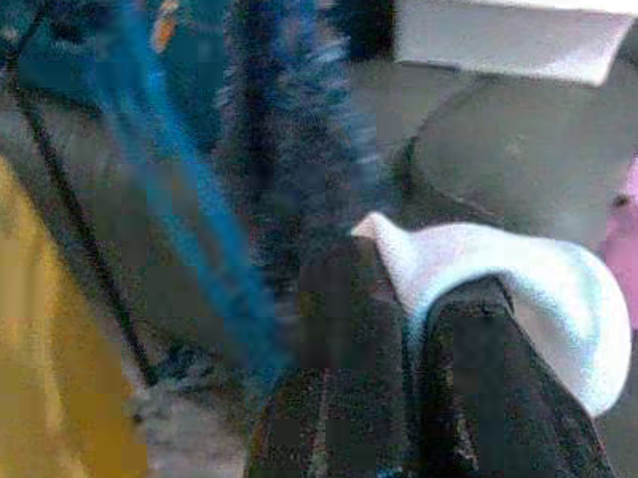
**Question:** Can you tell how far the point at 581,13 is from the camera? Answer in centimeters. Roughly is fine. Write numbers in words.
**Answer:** seventy-one centimetres

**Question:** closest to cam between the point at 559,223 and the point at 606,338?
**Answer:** the point at 606,338

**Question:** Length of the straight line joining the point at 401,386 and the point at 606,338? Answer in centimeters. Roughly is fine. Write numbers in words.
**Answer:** four centimetres

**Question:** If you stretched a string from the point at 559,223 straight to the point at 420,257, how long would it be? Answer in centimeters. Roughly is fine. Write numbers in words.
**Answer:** fifty-four centimetres

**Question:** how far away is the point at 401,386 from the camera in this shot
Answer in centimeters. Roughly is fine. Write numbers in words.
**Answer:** seven centimetres

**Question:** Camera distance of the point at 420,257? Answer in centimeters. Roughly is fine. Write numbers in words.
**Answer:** nine centimetres

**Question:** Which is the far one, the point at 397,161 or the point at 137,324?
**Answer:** the point at 137,324

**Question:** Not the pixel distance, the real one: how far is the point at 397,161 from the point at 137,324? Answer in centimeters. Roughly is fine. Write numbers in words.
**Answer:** fifty-one centimetres

